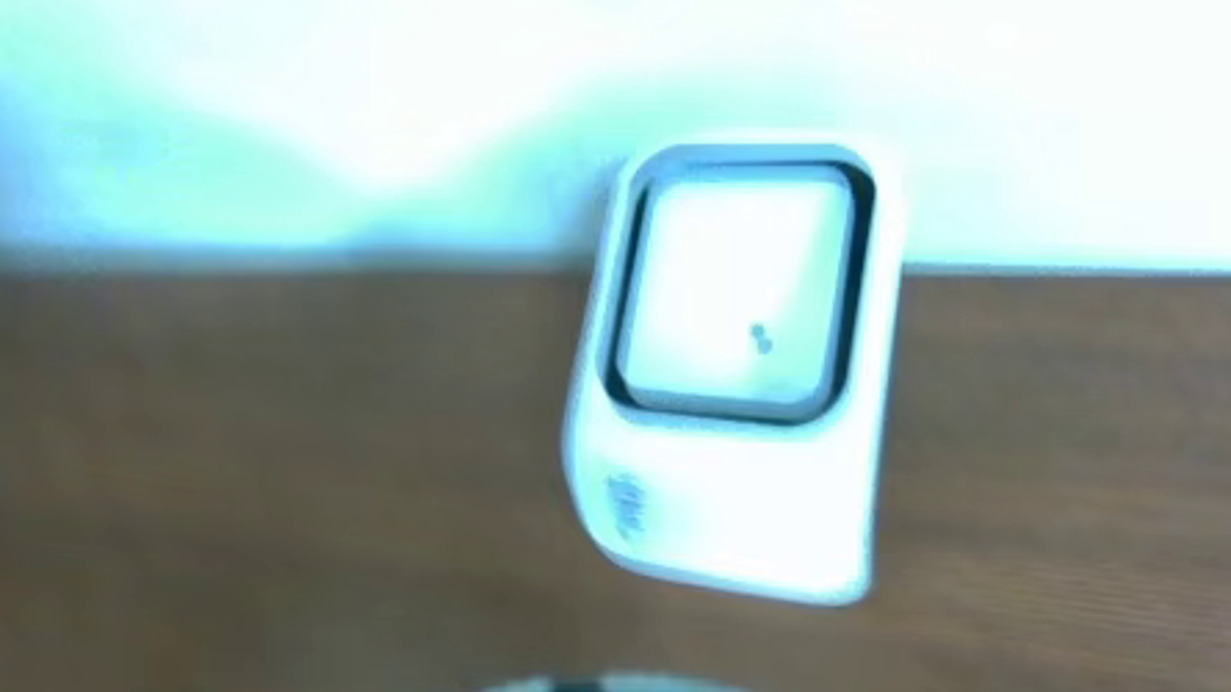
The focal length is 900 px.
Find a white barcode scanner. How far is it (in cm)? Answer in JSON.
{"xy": [742, 311], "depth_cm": 26.2}
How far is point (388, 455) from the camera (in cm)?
37.5
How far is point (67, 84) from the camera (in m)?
0.41
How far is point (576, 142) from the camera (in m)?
0.35
